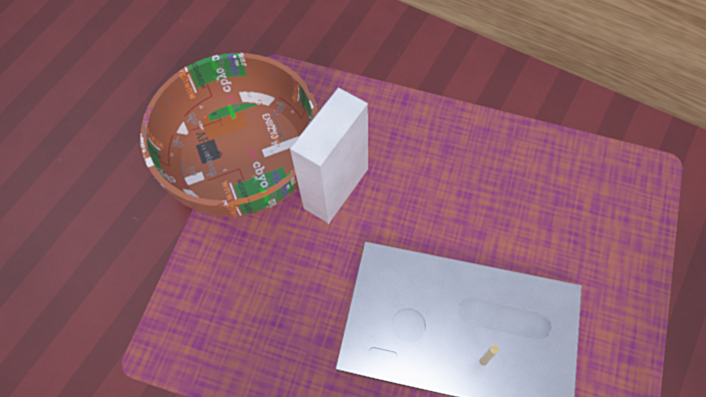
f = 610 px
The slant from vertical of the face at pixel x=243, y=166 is 90°.
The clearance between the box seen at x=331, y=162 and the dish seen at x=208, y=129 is 4mm.
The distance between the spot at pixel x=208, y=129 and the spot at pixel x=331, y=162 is 144mm.
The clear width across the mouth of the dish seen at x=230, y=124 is 117mm.
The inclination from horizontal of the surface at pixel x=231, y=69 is 84°.
